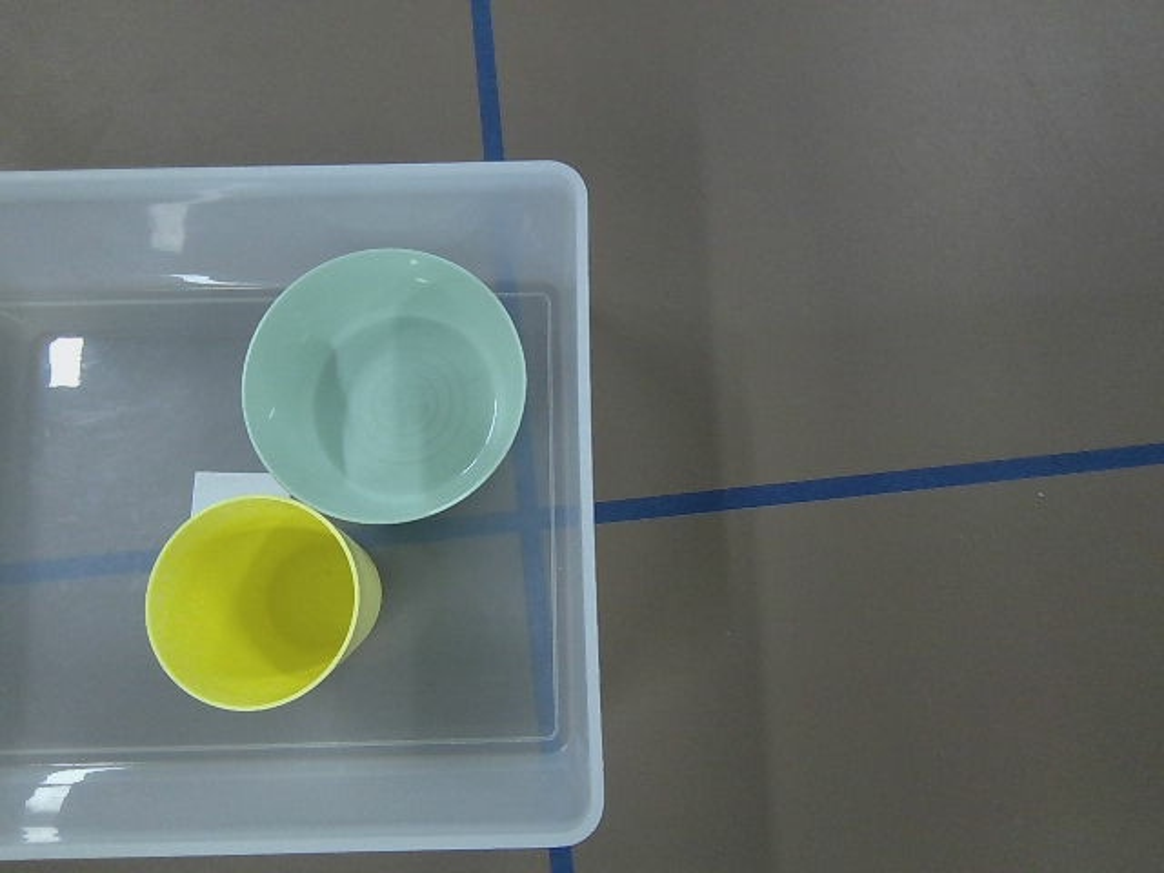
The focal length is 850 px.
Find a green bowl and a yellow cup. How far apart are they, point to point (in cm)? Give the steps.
Green bowl: pixel (386, 362), depth ≈ 40.4 cm
Yellow cup: pixel (260, 595), depth ≈ 37.4 cm
Offset across the image ≈ 11.6 cm
Depth offset = 40.4 − 37.4 = 3.0 cm
Straight-line distance = √(offset across the image² + depth offset²) = √(11.6² + 3.0²) = 12.0 cm
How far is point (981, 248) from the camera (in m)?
0.421
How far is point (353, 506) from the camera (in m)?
0.382
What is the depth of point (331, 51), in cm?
43.3
